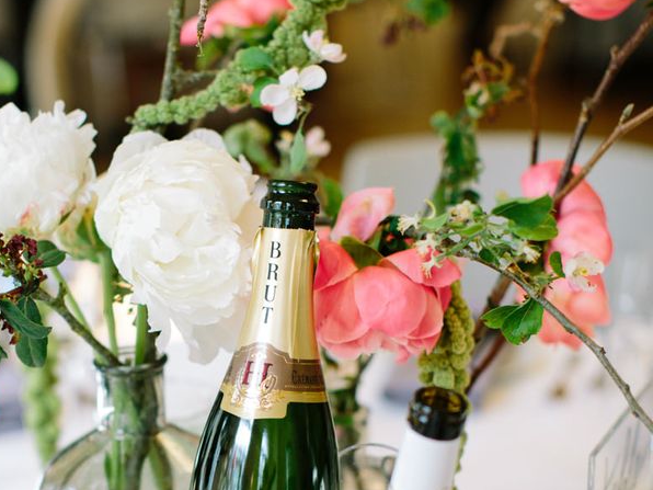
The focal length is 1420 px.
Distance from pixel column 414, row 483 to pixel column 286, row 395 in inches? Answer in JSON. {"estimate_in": 3.9}
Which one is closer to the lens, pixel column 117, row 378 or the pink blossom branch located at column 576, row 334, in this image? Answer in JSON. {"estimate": "pink blossom branch located at column 576, row 334"}
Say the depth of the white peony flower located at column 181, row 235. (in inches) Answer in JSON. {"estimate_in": 31.6}
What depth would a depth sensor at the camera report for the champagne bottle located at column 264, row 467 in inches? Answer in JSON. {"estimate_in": 34.6}
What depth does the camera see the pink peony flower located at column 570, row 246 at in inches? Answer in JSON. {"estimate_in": 34.6}
